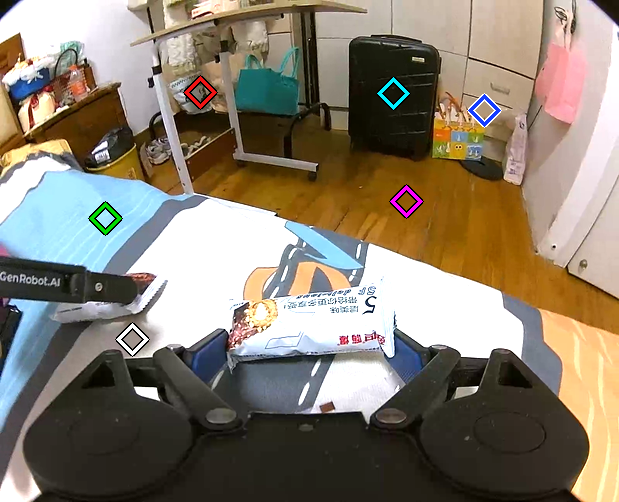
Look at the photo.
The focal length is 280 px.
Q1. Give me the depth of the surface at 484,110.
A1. 100.6 cm

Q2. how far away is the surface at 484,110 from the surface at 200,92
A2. 141.4 cm

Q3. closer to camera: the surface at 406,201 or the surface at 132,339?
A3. the surface at 132,339

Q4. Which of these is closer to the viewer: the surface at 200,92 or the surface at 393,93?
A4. the surface at 393,93

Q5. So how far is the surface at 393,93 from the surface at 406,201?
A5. 46.0 cm

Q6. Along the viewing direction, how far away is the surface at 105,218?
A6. 27.2 cm

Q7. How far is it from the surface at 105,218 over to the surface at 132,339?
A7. 18.3 cm

